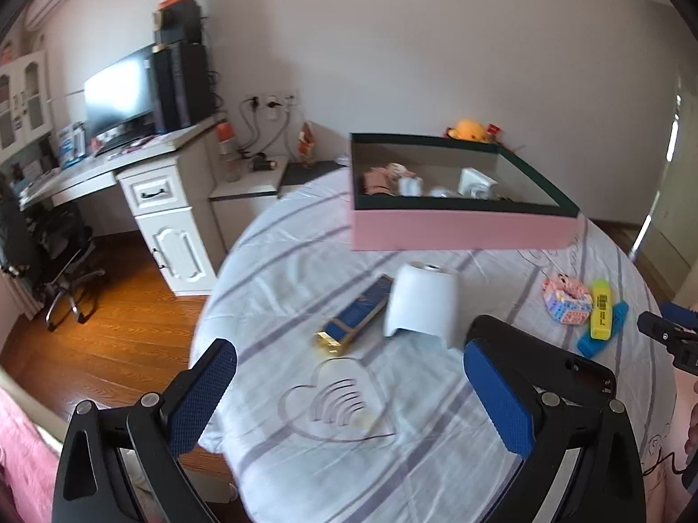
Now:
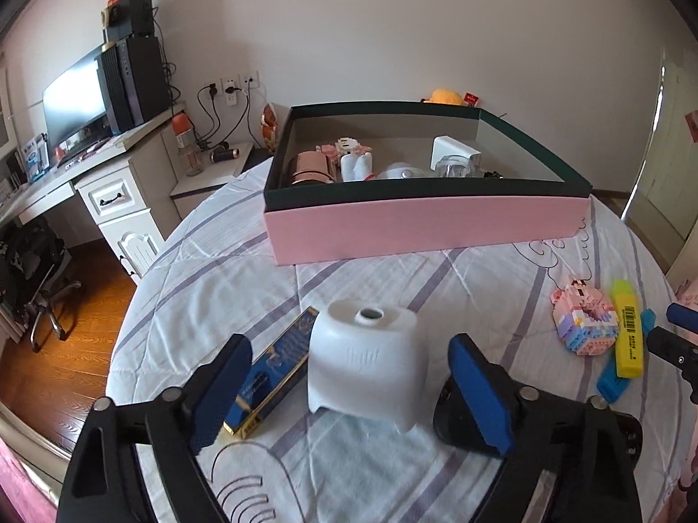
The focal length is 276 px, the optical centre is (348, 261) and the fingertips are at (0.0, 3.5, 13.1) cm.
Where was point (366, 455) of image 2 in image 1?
[423, 363]
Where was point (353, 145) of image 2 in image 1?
[402, 170]
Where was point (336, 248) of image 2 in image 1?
[395, 242]
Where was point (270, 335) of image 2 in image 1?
[355, 291]
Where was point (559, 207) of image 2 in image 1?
[555, 225]
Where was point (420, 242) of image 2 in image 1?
[452, 242]
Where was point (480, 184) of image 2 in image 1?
[498, 204]
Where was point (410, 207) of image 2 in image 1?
[449, 216]
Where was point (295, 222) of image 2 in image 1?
[372, 219]
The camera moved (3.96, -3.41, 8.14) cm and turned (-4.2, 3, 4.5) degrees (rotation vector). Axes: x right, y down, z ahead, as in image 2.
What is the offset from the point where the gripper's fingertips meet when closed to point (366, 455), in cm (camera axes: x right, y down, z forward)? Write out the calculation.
Match in image 1: (423, 363)
Lens distortion: too large to triangulate
Estimated depth: about 10.3 cm
Right of the camera: about 0.8 cm
Down from the camera: about 8.9 cm
Offset = (right, down, depth) - fingertips = (0.8, 8.9, 10.3) - (0.0, 3.5, 13.1) = (0.8, 5.4, -2.8) cm
Between the fingers? no
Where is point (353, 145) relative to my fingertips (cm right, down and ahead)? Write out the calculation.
Match in image 1: (402, 170)
Lens distortion: too large to triangulate
Estimated depth: about 27.3 cm
Right of the camera: about 0.6 cm
Down from the camera: about -12.2 cm
Offset = (right, down, depth) - fingertips = (0.6, -12.2, 27.3) - (0.0, 3.5, 13.1) = (0.6, -15.7, 14.2) cm
Between the fingers? no
